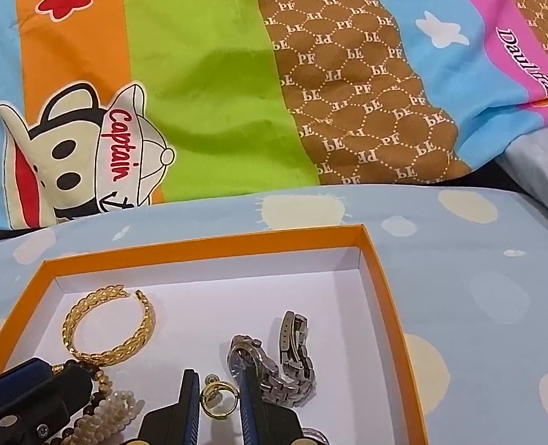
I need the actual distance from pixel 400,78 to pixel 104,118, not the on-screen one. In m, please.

0.314

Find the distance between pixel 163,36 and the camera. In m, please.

0.335

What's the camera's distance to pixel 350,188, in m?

0.290

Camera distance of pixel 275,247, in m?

0.201

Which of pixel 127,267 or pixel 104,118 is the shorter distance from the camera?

pixel 127,267

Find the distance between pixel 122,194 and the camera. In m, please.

0.335

